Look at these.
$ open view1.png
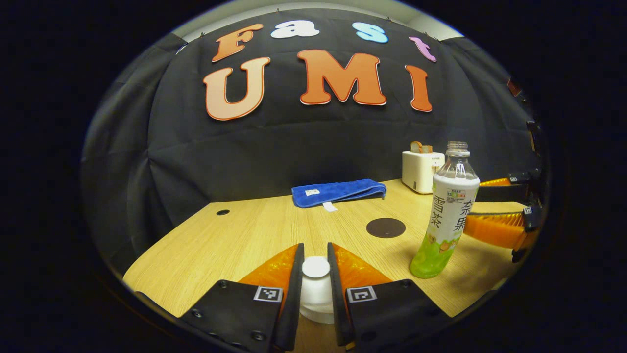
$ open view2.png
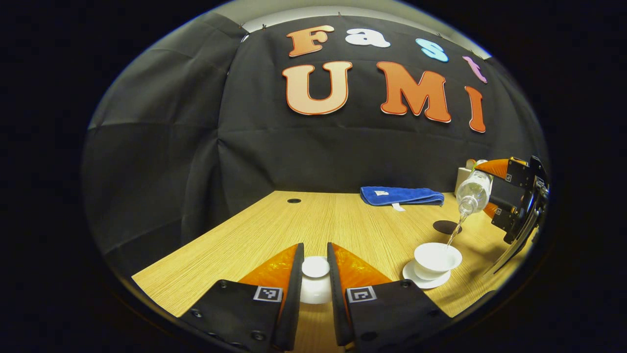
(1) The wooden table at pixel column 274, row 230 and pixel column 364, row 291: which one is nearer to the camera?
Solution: pixel column 364, row 291
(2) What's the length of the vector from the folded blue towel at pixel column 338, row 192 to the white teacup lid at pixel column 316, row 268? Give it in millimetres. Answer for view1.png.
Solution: about 497 mm
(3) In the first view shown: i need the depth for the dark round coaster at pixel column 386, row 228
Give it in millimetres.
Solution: about 343 mm
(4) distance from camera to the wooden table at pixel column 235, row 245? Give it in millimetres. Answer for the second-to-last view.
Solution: about 315 mm
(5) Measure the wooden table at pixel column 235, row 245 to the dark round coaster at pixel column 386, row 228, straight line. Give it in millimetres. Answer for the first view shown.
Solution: about 373 mm
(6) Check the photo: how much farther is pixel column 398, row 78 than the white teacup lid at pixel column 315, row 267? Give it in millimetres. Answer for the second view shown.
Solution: about 371 mm
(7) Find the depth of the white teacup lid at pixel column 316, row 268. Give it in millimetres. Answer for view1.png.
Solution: about 103 mm
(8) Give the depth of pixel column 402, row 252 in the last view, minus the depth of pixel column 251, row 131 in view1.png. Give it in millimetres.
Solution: -297 mm
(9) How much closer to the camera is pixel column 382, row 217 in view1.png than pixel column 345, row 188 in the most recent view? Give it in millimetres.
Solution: 309 mm
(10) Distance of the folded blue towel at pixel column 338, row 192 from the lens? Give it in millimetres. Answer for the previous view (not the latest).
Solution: about 591 mm
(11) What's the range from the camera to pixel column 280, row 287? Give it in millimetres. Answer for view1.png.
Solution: about 76 mm
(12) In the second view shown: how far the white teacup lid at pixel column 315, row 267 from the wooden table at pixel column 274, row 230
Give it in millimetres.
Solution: about 292 mm
